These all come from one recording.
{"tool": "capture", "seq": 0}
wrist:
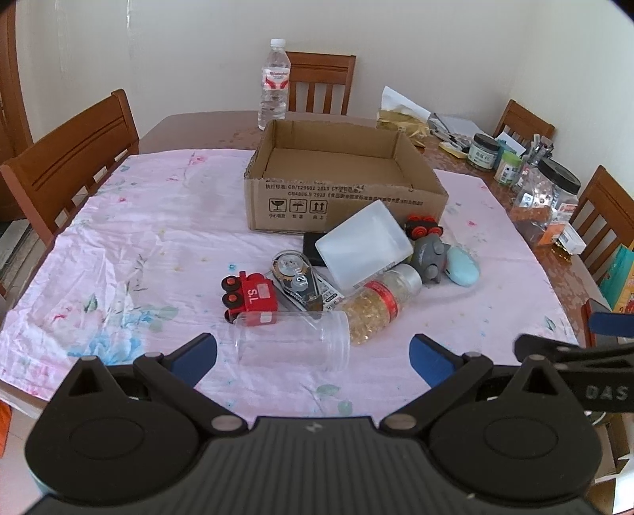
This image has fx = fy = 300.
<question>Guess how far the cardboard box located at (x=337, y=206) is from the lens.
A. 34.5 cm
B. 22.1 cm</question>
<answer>A</answer>
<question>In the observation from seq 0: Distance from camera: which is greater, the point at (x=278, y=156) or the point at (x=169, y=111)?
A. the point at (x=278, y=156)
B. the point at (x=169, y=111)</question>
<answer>B</answer>
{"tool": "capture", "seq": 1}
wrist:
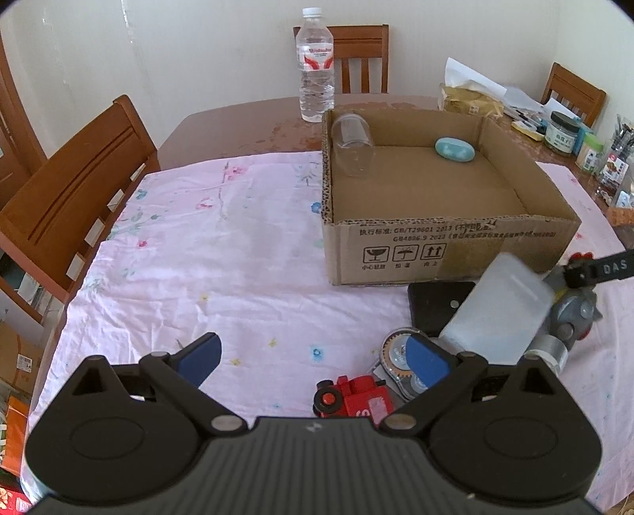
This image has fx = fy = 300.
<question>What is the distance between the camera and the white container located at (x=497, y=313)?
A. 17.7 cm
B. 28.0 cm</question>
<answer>A</answer>
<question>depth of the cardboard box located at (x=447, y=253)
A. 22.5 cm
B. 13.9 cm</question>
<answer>A</answer>
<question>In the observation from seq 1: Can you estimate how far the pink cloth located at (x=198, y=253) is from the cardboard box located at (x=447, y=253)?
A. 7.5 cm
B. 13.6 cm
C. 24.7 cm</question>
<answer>C</answer>
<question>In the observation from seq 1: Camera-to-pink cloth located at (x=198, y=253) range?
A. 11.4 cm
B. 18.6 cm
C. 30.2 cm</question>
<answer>C</answer>
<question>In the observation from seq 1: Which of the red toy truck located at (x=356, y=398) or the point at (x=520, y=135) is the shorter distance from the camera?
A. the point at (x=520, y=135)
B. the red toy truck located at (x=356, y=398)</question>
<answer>B</answer>
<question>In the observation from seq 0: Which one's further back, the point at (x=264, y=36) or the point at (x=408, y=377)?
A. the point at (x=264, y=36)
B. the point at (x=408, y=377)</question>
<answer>A</answer>
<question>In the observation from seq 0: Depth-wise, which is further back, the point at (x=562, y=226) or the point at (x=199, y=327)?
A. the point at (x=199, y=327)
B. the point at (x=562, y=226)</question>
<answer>B</answer>
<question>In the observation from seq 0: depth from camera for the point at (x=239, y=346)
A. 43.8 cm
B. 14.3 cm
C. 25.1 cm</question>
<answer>C</answer>
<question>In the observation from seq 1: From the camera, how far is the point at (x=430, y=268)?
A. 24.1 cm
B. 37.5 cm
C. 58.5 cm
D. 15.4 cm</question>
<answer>A</answer>
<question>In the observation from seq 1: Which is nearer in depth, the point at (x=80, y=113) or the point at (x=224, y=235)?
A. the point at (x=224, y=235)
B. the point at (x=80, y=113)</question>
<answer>A</answer>
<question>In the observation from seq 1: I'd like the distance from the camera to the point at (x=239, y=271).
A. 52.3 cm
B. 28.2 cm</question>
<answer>B</answer>
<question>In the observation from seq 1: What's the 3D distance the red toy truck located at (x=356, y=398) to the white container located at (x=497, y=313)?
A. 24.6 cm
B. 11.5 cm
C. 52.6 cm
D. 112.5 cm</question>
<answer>B</answer>
